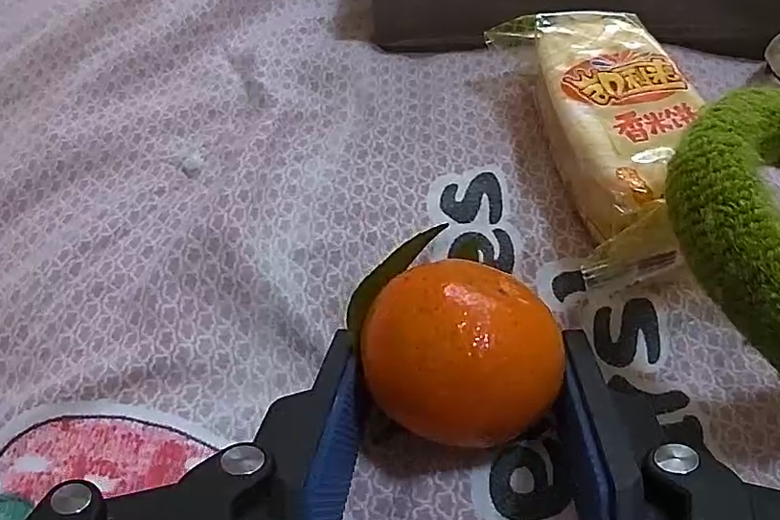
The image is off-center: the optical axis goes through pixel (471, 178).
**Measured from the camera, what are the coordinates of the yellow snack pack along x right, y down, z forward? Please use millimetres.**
(36, -17, 139)

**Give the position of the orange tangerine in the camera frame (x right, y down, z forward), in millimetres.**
(0, 26, 95)

